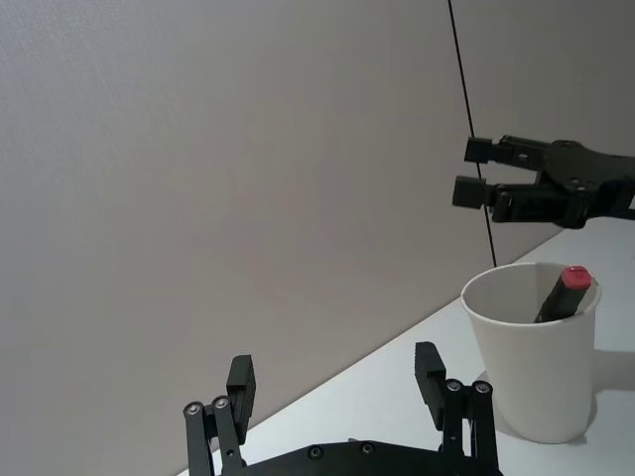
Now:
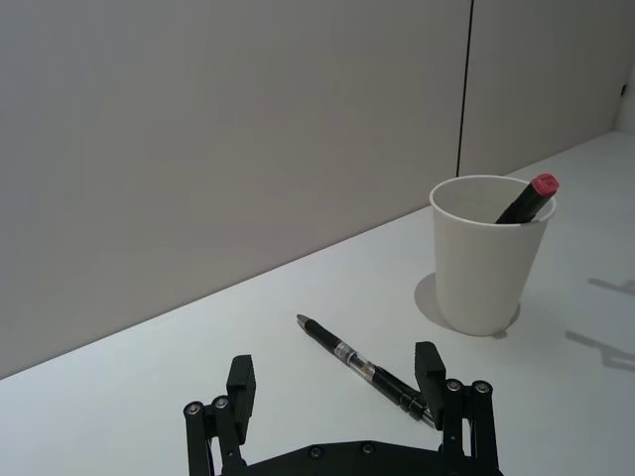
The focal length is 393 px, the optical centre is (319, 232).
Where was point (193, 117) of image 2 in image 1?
[223, 256]
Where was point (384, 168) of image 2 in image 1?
[416, 263]
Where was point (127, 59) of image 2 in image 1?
[159, 219]
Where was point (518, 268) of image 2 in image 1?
[576, 363]
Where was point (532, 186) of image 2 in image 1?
[562, 280]
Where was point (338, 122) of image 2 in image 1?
[361, 230]
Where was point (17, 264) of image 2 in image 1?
[73, 425]
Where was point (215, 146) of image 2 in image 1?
[246, 277]
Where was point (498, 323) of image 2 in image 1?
[574, 427]
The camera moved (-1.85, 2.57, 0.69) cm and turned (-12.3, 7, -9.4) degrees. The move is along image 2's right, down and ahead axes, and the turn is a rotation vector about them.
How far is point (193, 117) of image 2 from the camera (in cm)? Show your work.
In image 1: (223, 256)
Lens distortion: small
With the camera's turn undone = (223, 256) rotated by (12.3, -7, 9.4) degrees = (173, 150)
Disparity in y = 150 - 117 = 33 px
Pixels from centre = 150 - 232 = -82 px
Depth = (focal length · move down - pixels from centre · move ahead) / disparity = (393 · 2.57 - (-82) · 0.69) / 33 = (1010.01 - (-56.58)) / 33 = 1066.59 / 33 = 32.3 cm
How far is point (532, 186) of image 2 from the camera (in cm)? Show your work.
In image 1: (562, 280)
Lens distortion: small
With the camera's turn undone = (562, 280) rotated by (12.3, -7, 9.4) degrees = (494, 228)
Disparity in y = 228 - 186 = 42 px
Pixels from centre = 228 - 232 = -4 px
Depth = (focal length · move down - pixels from centre · move ahead) / disparity = (393 · 2.57 - (-4) · 0.69) / 42 = (1010.01 - (-2.76)) / 42 = 1012.77 / 42 = 24.1 cm
